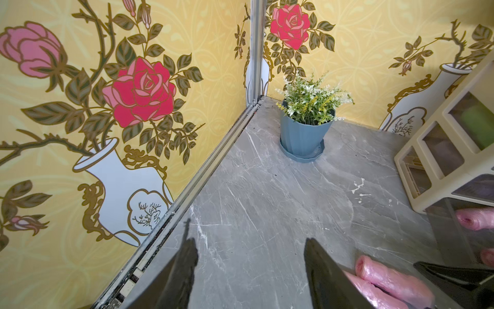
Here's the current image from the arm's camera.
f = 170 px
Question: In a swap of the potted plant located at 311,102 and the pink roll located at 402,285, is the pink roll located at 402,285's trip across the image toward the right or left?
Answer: Left

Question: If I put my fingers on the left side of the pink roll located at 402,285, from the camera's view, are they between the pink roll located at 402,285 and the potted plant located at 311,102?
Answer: Yes

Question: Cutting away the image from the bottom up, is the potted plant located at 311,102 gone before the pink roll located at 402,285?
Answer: No

